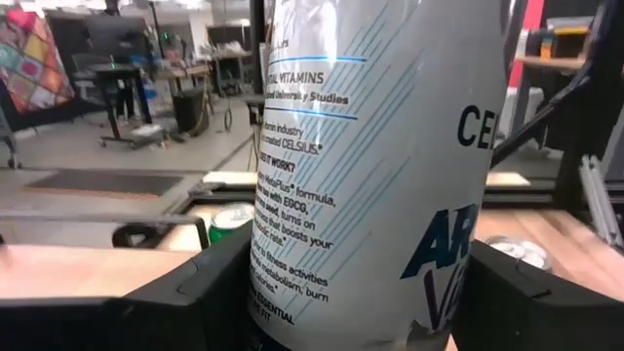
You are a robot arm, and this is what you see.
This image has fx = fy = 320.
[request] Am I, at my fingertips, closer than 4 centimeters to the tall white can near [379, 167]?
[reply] nope
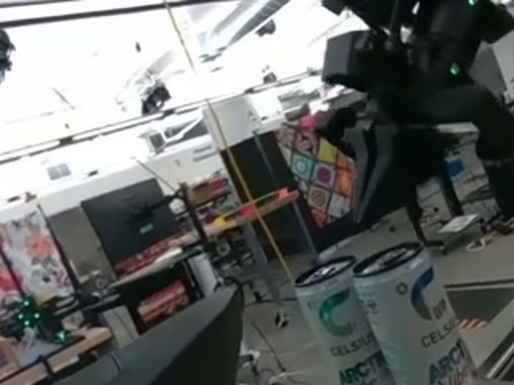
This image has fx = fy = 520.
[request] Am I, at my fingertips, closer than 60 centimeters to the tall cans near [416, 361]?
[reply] yep
